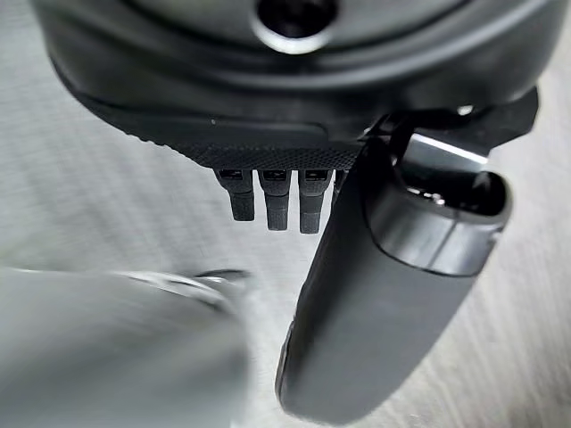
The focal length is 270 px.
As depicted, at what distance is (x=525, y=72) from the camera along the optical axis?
4.5cm

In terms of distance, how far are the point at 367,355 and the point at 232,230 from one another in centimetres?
49.0

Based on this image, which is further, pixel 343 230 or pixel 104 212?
pixel 104 212

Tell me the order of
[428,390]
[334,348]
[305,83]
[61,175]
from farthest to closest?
[428,390]
[61,175]
[334,348]
[305,83]

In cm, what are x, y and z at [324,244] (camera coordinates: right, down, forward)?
(0.7, 0.6, 7.6)

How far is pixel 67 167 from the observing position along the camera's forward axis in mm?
459

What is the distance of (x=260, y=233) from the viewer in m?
0.56

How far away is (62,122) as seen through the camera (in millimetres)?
451

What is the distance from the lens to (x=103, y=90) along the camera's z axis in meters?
0.05

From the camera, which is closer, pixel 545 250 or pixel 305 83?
pixel 305 83

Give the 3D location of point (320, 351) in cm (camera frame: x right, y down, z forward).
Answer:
(0.6, 3.8, 8.1)

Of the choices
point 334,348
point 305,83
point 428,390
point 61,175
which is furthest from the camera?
point 428,390

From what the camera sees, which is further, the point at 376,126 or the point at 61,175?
the point at 61,175

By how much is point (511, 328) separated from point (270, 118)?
1.04m

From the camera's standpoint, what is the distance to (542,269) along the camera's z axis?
2.662 feet

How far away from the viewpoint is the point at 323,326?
77mm

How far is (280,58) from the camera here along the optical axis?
0.04 m

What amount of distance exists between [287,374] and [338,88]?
0.09 m

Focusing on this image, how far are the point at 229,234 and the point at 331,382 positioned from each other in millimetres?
479

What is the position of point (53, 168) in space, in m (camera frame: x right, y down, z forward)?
(-0.414, -0.095, 0.454)

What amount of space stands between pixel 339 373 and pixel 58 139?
58.8 centimetres

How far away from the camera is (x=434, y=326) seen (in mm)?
68

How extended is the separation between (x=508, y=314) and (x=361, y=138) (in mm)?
987
